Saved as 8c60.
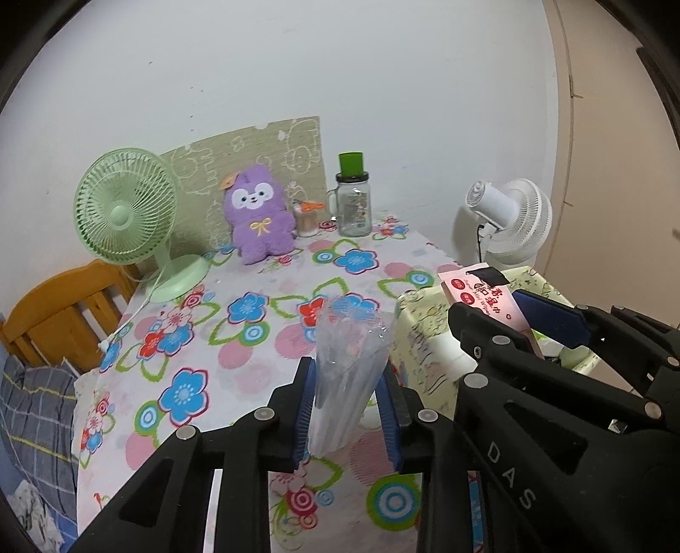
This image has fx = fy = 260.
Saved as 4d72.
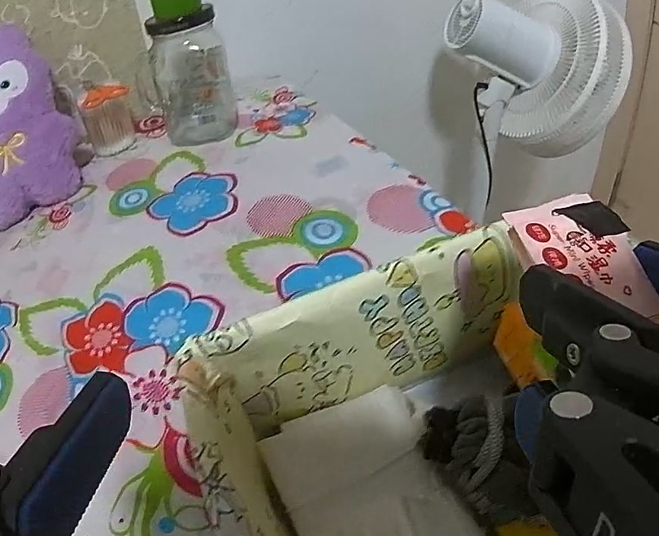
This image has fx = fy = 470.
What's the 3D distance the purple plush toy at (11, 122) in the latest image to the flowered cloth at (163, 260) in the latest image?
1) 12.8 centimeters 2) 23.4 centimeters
2
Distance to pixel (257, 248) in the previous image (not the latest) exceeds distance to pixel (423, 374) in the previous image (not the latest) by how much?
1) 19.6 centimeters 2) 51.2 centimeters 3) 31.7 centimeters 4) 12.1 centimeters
3
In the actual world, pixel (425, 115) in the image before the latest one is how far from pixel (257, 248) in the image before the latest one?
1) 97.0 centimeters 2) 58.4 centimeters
2
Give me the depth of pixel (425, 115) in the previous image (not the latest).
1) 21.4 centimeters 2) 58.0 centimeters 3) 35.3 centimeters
2
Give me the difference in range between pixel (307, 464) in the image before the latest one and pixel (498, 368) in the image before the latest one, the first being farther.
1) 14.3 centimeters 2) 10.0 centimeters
1
